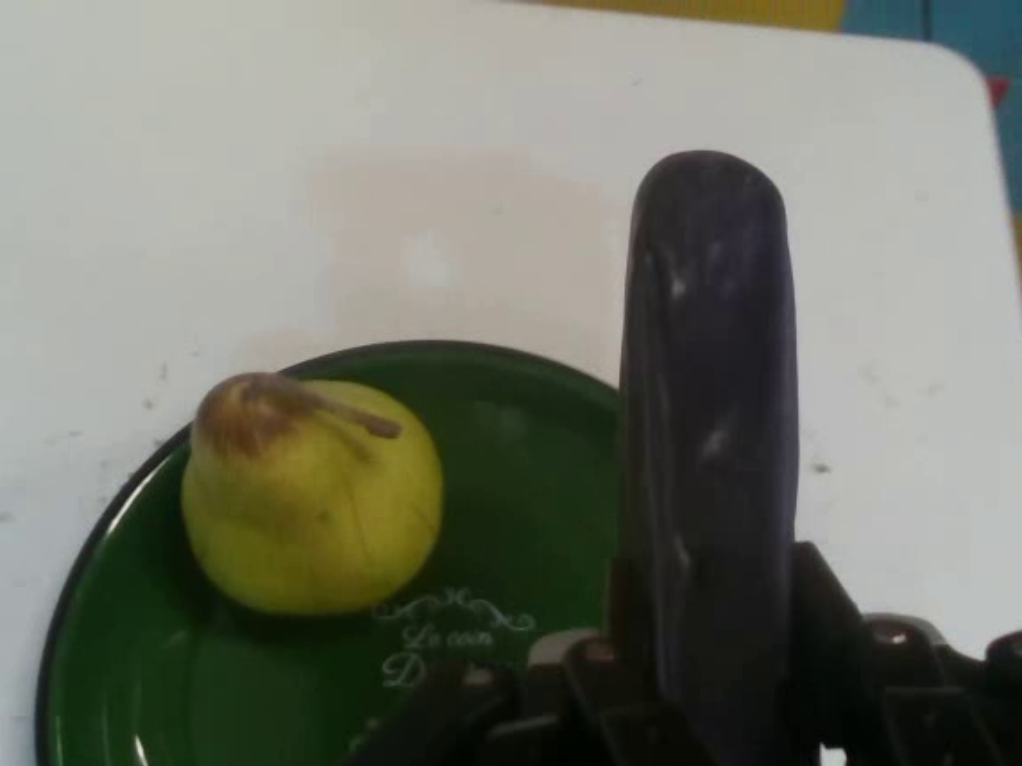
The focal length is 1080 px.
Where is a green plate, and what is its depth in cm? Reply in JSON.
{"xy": [136, 716], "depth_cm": 33.1}
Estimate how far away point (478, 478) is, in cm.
38.1
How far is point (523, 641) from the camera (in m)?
0.360
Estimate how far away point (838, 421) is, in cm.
41.4
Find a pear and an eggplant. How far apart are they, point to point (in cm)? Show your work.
Pear: pixel (314, 493), depth ≈ 30.4 cm
Eggplant: pixel (709, 430), depth ≈ 16.8 cm
Difference across the image ≈ 8.8 cm
Depth difference = 30.4 − 16.8 = 13.6 cm
Straight-line distance = √(difference across the image² + depth difference²) = √(8.8² + 13.6²) = 16.2 cm
